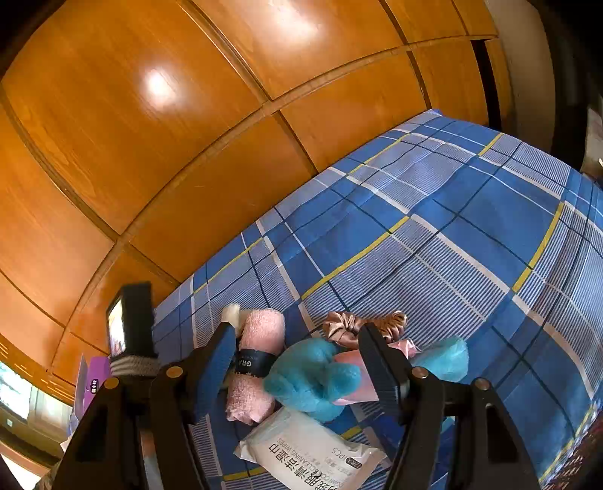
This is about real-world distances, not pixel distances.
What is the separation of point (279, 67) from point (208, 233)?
0.347 metres

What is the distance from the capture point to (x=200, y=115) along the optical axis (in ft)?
1.002

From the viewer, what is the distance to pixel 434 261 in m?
0.205

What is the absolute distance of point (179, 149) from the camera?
0.325 m

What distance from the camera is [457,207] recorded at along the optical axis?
8.73 inches

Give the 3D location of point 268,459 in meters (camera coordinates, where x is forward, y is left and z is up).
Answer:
(0.130, 0.021, -0.150)

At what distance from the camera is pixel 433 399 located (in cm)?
5.9

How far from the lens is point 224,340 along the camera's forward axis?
0.095 m

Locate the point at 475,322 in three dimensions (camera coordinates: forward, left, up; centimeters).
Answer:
(14.9, -15.3, -5.0)

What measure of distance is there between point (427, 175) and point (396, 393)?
1.016ft

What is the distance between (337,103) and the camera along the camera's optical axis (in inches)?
14.52

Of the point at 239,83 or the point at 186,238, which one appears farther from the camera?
the point at 186,238

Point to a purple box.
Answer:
(92,381)

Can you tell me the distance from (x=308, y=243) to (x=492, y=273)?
0.233 m

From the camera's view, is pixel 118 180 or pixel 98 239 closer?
pixel 118 180

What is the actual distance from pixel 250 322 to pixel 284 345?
4.4 cm

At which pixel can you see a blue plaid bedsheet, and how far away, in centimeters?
(471, 234), 19.5 centimeters

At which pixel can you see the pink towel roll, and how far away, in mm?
[256,371], 203 mm

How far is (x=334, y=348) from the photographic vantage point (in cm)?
16.5
